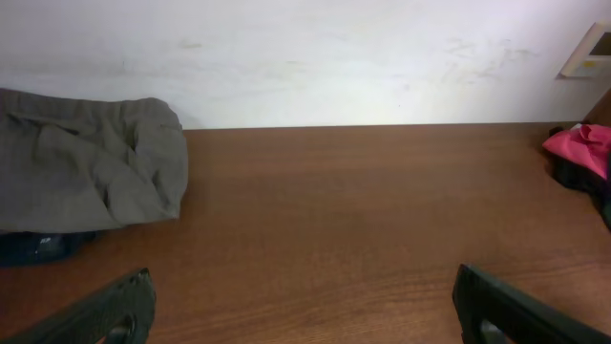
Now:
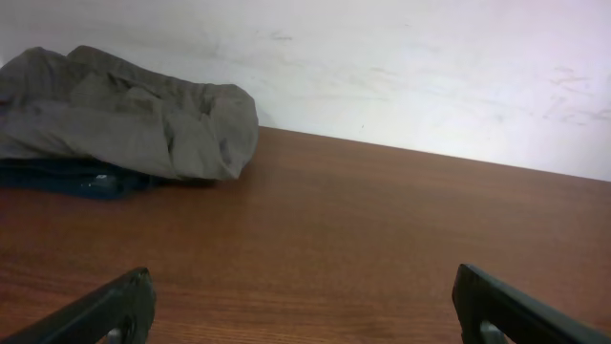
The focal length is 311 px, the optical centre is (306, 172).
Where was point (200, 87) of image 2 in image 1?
[117, 107]
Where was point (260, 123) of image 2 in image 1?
[188, 129]
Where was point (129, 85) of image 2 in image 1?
[38, 124]
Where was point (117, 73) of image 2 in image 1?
[20, 112]
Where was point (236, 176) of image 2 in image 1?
[176, 215]
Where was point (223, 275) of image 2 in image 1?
[186, 307]
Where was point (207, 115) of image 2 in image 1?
[133, 150]
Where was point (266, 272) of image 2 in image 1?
[221, 294]
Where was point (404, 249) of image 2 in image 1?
[330, 240]
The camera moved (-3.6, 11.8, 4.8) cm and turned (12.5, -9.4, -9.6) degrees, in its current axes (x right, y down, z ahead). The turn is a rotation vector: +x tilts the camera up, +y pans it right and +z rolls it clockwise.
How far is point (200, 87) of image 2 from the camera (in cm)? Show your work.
Match in image 1: (117, 107)
Lens distortion: small
With the camera's turn undone = (117, 107) rotated by (-12.5, 9.4, 9.6) degrees = (192, 155)
Parallax in y = 155 - 87 = 68 px
Pixels from centre = 155 - 172 = -17 px
Depth = (focal length × move down - pixels from centre × move ahead) / parallax = (311 × 11.8 - (-17) × 4.8) / 68 = (3669.8 - (-81.6)) / 68 = 3751.4 / 68 = 55.2 cm
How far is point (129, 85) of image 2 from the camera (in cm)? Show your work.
Match in image 1: (38, 124)
Lens distortion: small
With the camera's turn undone = (38, 124) rotated by (-12.5, 9.4, 9.6) degrees = (125, 159)
Parallax in y = 159 - 85 = 74 px
Pixels from centre = 159 - 172 = -13 px
Depth = (focal length × move down - pixels from centre × move ahead) / parallax = (311 × 11.8 - (-13) × 4.8) / 74 = (3669.8 - (-62.4)) / 74 = 3732.2 / 74 = 50.4 cm
